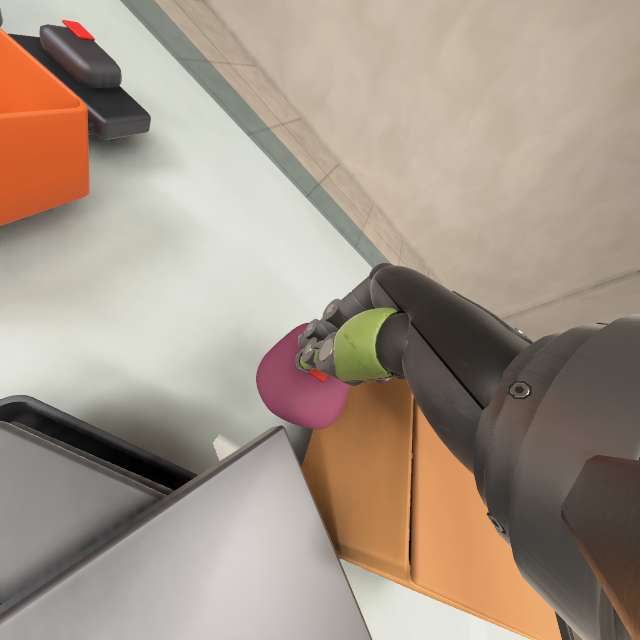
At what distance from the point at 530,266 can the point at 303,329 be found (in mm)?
3779

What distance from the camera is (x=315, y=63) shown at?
2.237 meters

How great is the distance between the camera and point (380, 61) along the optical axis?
210.8 cm

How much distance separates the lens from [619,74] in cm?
179.7

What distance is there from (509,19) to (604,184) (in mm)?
1653

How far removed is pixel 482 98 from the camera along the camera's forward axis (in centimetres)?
208.1

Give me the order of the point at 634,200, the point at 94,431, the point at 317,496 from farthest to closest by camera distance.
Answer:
the point at 634,200, the point at 317,496, the point at 94,431

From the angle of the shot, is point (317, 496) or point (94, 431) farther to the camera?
point (317, 496)

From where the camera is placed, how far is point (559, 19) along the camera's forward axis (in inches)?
67.51

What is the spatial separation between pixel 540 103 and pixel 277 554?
331.2cm

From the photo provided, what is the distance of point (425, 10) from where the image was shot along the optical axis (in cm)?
185.6

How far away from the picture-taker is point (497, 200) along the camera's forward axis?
254.3 cm

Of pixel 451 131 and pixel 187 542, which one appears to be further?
pixel 451 131

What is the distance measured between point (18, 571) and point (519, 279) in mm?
4027

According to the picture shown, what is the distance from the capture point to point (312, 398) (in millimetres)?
191

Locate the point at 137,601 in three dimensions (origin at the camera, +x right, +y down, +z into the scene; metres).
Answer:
(-0.079, 0.121, 0.102)

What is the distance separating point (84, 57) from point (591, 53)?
3.241m

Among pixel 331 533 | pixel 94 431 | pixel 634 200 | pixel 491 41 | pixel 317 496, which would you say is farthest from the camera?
pixel 634 200

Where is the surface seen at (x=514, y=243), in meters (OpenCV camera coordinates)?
(2.282, -0.898, 2.773)

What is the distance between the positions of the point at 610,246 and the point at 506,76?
2.068 m

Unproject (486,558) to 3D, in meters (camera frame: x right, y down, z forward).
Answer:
(0.129, 0.184, 0.182)

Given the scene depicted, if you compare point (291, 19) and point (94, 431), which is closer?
point (94, 431)

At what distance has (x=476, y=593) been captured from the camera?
0.160 metres
